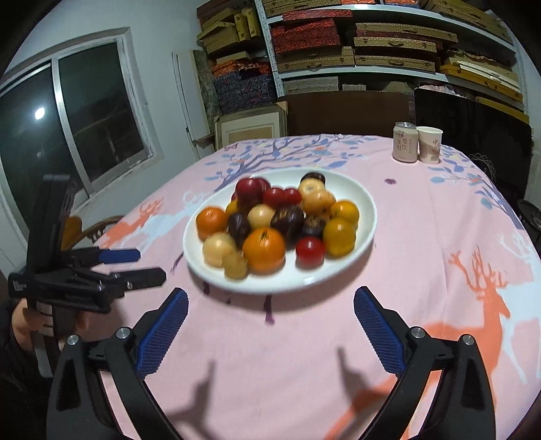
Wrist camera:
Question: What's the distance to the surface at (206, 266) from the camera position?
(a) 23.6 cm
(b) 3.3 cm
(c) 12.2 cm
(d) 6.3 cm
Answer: a

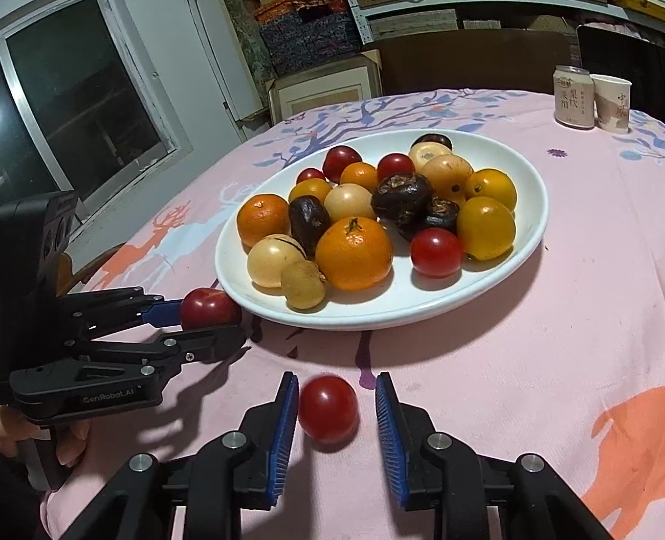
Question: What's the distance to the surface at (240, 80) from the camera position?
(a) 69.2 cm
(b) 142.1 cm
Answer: b

